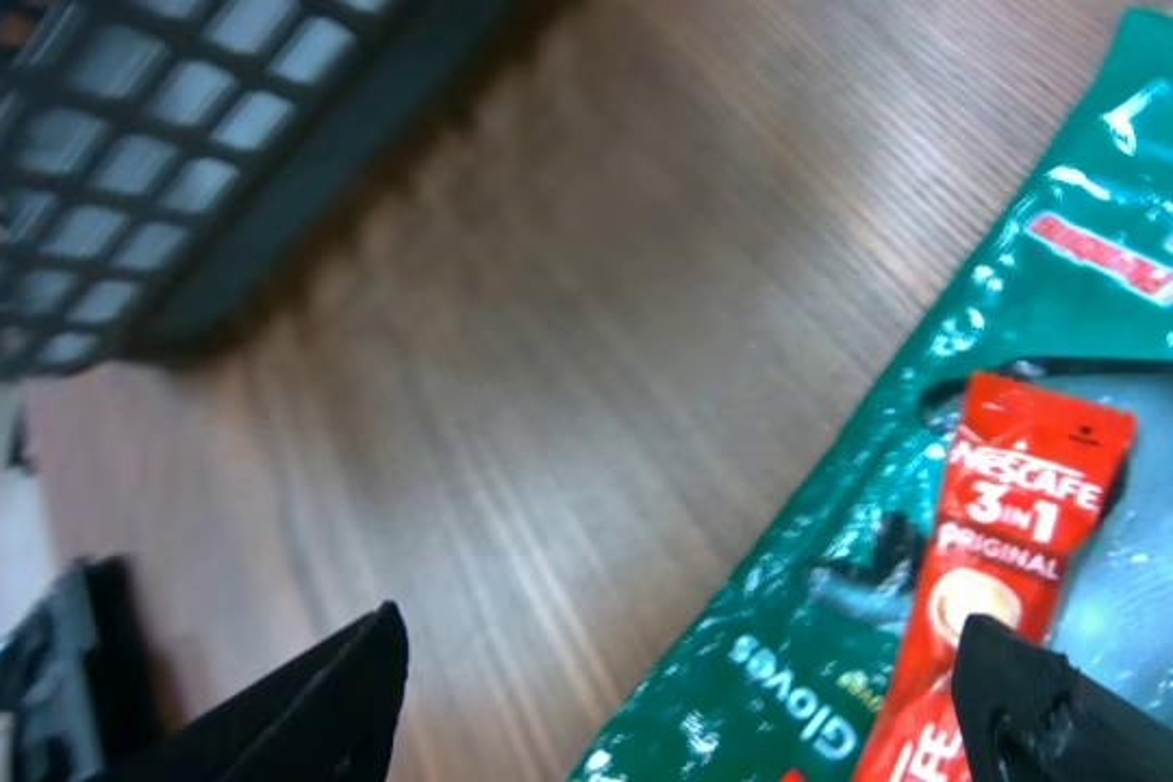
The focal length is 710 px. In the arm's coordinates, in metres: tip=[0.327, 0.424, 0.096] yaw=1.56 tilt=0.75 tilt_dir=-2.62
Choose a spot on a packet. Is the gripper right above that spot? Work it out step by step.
Packet: at (1041, 444)
Going straight down, the gripper lands at: (840, 595)
Error right in the picture: about 0.049 m
Error up in the picture: about 0.036 m
Picture right, in the arm's axes = (cos(yaw), sin(yaw)) = (cos(1.56), sin(1.56)) = (0.011, 1.000)
Picture up, in the arm's axes = (-sin(yaw), cos(yaw)) = (-1.000, 0.011)
Move = error right * picture right + error up * picture up = 0.049 * (0.011, 1.000) + 0.036 * (-1.000, 0.011) = (-0.035, 0.049) m
Target = tip + move = (0.327, 0.424) + (-0.035, 0.049) = (0.292, 0.473) m
Distance to move = sqrt((-0.035)^2 + 0.049^2) = 0.060 m
Lined up (within 0.02 m)? 0.060 >= 0.02, so no
